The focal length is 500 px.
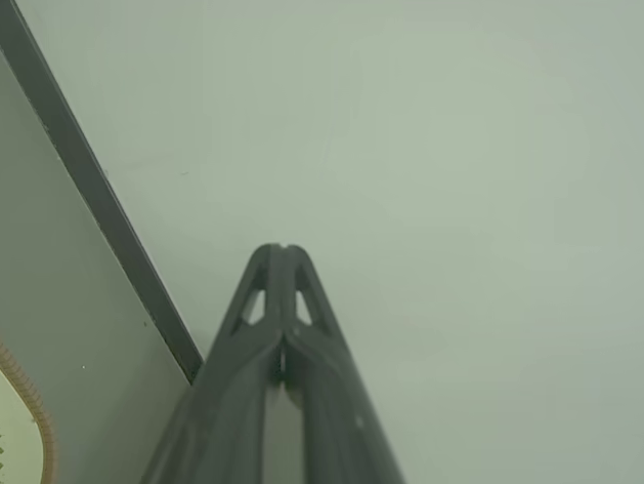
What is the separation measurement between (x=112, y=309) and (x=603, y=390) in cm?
76.2

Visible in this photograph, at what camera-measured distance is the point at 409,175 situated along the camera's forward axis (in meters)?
0.647

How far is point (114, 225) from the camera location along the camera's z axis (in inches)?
28.96

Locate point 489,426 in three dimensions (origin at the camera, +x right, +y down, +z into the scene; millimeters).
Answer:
(284, 313, 865)

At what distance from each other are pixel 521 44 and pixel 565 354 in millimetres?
456

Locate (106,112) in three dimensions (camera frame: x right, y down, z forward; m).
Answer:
(-0.288, -0.174, 0.646)

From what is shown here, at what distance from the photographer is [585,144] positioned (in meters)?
0.600

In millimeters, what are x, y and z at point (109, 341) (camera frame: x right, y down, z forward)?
(-320, 152, 723)

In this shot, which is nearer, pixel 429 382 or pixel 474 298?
pixel 474 298

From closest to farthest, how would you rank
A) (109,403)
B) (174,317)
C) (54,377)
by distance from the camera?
1. (54,377)
2. (109,403)
3. (174,317)

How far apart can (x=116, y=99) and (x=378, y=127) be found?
1.125ft

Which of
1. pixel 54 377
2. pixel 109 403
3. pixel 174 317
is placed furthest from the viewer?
pixel 174 317

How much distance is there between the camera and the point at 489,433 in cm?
87.4

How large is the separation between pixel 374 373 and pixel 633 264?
15.80 inches

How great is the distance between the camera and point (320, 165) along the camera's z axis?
653mm

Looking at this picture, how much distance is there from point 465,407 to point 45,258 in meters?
0.692

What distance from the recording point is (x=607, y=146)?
0.597m

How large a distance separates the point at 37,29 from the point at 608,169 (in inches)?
28.34

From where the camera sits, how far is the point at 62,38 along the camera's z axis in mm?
598

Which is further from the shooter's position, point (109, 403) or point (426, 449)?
point (426, 449)

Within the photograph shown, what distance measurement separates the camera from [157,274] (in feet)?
2.572

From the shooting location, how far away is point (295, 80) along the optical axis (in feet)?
1.963

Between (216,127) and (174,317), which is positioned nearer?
(216,127)
